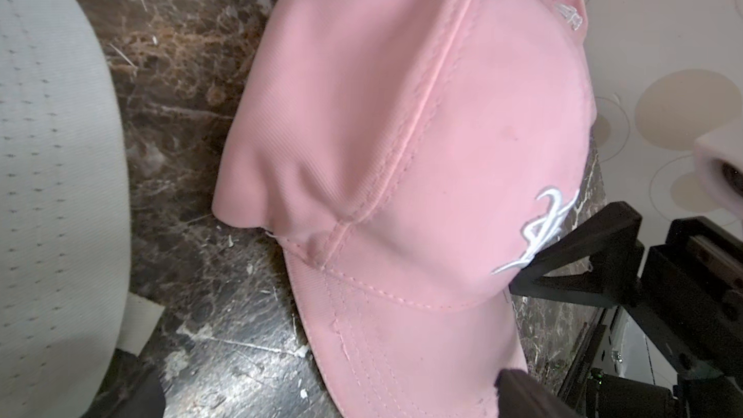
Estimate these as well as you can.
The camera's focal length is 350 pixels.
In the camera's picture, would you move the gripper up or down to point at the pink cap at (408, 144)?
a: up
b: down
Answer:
a
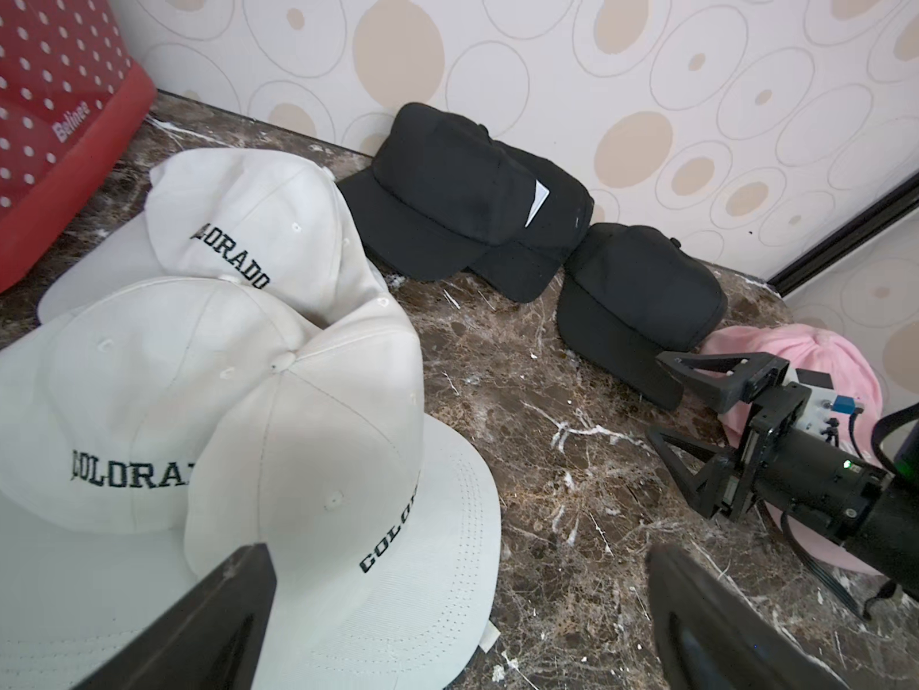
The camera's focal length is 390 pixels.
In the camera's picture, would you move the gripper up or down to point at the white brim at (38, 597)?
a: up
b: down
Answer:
b
